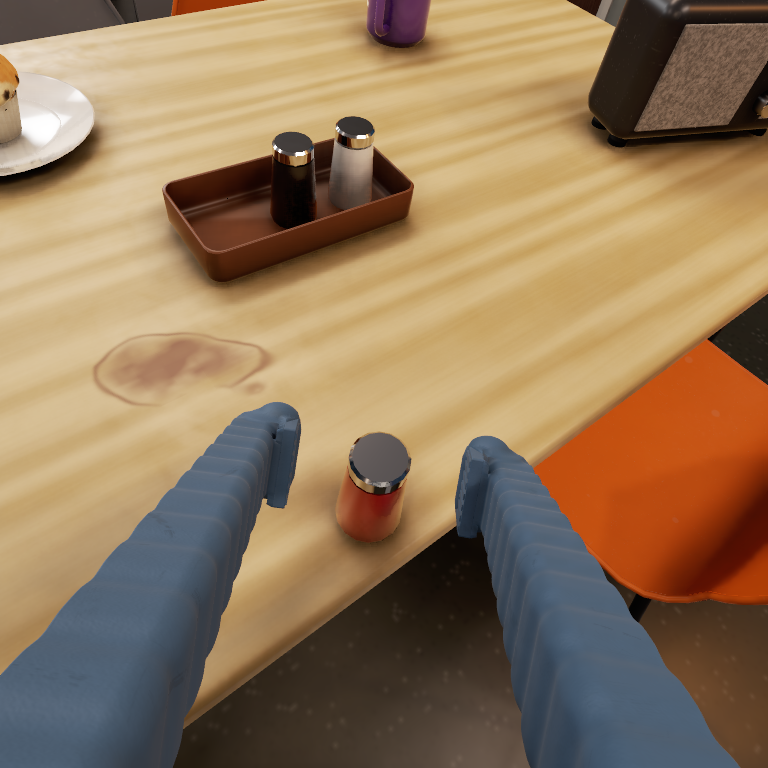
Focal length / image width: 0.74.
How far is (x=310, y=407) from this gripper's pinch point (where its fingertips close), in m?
0.122

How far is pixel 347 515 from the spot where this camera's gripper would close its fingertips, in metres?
0.054

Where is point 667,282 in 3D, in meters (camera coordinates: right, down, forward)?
(0.263, -0.094, 0.536)

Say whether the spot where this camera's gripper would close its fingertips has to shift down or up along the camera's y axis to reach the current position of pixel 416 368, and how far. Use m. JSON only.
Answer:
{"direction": "up", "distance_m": 0.055}

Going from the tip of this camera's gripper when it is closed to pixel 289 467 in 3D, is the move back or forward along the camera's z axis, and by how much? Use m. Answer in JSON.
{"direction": "back", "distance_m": 0.034}

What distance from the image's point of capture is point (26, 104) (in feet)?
1.882

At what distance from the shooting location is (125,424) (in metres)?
0.383

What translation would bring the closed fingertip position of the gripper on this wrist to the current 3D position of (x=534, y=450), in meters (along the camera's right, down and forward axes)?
(0.109, 0.004, 0.109)

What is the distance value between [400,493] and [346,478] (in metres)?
0.031

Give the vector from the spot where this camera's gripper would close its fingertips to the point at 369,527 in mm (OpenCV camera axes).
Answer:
(-6, 41, 37)

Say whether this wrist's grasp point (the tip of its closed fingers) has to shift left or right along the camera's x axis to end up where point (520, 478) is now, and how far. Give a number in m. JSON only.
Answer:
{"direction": "right", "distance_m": 0.063}

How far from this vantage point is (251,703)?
36.99 inches

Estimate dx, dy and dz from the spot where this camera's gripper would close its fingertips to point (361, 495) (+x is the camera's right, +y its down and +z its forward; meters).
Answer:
(-0.009, 0.017, 0.013)

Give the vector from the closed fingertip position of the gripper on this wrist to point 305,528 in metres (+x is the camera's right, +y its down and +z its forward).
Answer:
(-0.045, 0.046, 0.055)

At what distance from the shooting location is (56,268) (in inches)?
18.02

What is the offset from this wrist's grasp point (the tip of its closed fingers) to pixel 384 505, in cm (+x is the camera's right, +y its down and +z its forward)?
(0.3, 2.4, 1.8)

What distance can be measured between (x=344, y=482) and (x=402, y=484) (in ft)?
0.117

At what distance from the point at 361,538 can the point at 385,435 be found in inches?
2.90

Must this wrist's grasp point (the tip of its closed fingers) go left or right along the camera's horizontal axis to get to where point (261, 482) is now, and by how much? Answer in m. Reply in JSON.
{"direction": "left", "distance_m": 0.044}

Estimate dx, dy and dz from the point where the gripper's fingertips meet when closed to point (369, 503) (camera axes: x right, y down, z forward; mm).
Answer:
(-5, 22, 16)
